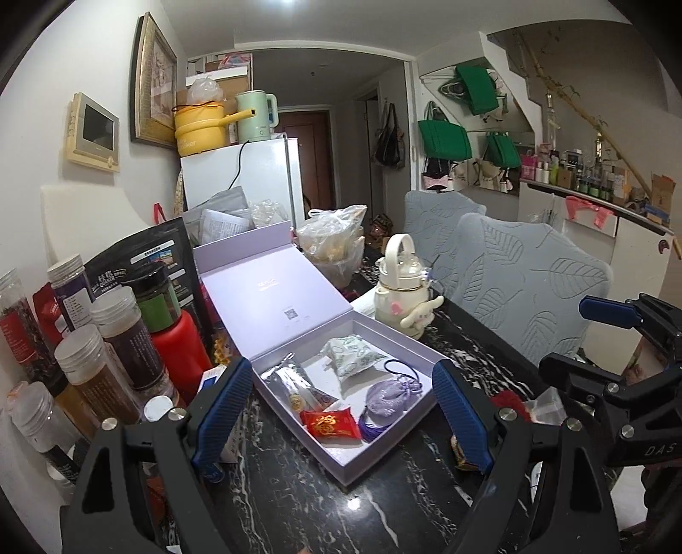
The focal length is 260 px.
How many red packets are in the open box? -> One
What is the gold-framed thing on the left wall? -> It is a framed picture.
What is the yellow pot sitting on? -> The yellow pot is sitting on top of the white fridge.
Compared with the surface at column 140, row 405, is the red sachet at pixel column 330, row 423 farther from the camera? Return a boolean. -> true
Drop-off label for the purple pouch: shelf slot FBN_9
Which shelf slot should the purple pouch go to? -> The purple pouch should go to shelf slot FBN_9.
